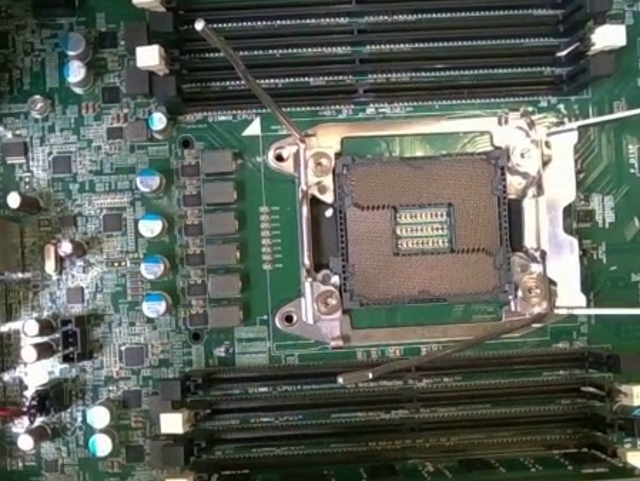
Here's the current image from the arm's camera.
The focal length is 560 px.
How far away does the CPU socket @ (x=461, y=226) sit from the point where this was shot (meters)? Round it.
0.19 m
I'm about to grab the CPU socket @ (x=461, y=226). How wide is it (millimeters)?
87 mm
